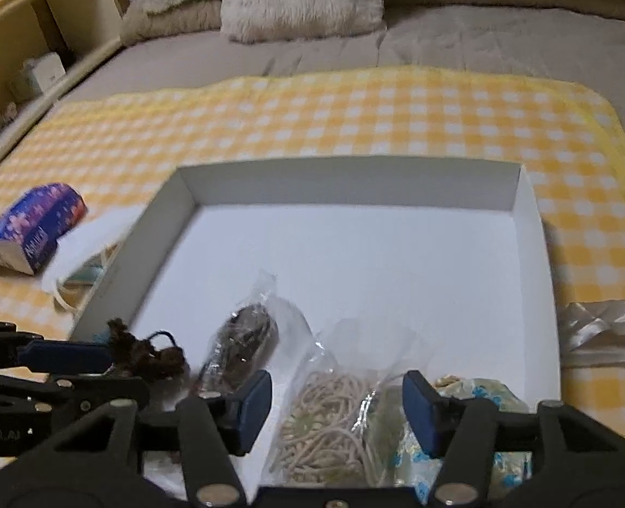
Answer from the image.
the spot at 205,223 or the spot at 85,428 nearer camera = the spot at 85,428
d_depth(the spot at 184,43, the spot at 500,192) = 0.52 m
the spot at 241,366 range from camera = 0.25 m
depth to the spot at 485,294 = 0.26 m
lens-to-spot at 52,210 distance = 0.40 m
